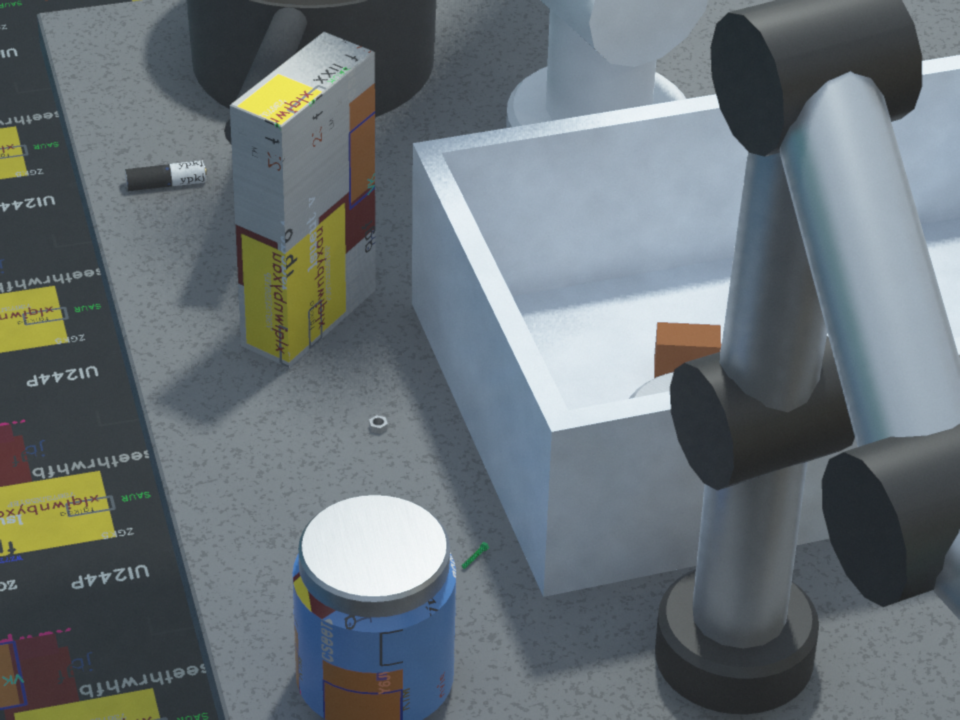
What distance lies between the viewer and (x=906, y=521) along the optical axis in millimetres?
1061

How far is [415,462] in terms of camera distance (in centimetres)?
156.9

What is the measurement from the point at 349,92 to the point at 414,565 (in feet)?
1.067

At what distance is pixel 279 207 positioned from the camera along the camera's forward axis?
155.3cm

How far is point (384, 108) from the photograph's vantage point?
1.825m

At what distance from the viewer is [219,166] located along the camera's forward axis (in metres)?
1.780

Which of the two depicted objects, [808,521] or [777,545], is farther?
[808,521]

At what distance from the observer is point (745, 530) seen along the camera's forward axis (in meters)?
1.362

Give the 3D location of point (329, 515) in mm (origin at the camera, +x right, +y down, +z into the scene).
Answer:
(-76, 79, 1392)

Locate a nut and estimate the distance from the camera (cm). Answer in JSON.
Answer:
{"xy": [378, 421], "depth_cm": 159.1}

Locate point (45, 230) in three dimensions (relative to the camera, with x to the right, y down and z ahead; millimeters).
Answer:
(-458, -137, 2906)

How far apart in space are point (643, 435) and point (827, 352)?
142 millimetres

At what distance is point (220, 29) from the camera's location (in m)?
1.788

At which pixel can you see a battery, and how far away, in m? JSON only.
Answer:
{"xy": [165, 175], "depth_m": 1.752}

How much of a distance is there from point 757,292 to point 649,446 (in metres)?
0.195

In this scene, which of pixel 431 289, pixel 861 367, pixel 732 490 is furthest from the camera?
pixel 431 289

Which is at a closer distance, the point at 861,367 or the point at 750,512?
the point at 861,367

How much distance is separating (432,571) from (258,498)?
209 mm

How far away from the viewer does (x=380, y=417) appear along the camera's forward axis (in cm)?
159.0
